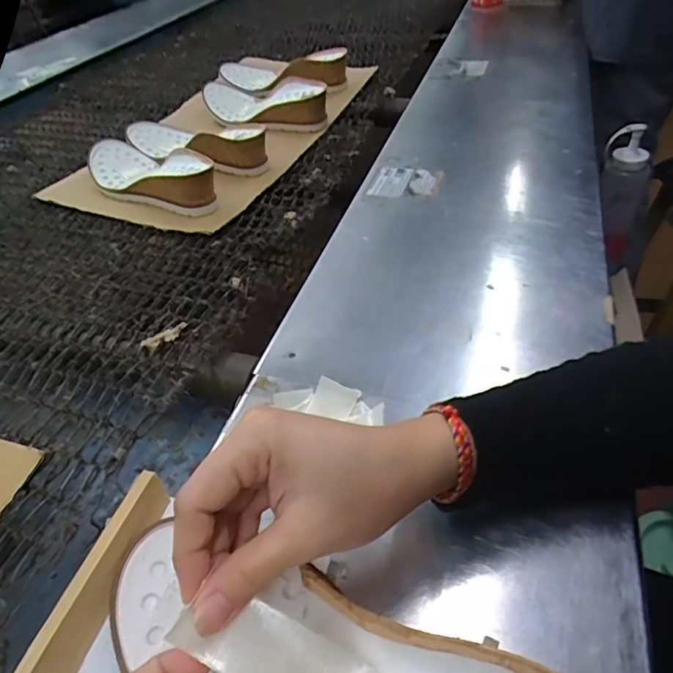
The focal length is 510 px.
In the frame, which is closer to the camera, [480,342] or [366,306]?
[480,342]

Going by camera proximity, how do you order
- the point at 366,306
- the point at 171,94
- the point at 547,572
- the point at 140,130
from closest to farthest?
1. the point at 547,572
2. the point at 366,306
3. the point at 140,130
4. the point at 171,94

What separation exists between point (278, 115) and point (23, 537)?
2.173 feet

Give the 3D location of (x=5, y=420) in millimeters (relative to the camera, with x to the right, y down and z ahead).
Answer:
(-266, 67, 410)

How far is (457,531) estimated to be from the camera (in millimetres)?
291

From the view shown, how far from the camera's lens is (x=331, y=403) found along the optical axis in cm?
36.4

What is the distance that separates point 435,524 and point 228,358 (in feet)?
0.76

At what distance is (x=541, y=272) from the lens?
18.00 inches

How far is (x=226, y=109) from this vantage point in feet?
2.74

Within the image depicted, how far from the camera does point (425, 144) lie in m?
0.68

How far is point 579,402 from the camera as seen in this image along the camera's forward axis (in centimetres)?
27.0

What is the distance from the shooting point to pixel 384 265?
48.5 centimetres

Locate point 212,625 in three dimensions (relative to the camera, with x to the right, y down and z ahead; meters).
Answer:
(-0.050, 0.116, 0.205)

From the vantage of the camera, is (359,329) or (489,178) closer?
(359,329)

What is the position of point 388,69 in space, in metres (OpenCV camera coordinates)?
(0.098, -0.501, 0.957)

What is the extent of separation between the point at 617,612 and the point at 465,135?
1.971ft

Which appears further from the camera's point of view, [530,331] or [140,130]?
[140,130]

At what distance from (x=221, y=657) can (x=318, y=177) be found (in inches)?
23.99

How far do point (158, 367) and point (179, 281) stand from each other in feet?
0.46

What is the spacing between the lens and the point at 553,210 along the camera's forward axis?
53.4cm

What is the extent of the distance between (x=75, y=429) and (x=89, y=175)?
436 mm

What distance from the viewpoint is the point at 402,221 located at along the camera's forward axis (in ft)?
1.79

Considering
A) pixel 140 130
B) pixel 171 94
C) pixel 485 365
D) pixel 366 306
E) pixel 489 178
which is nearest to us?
pixel 485 365
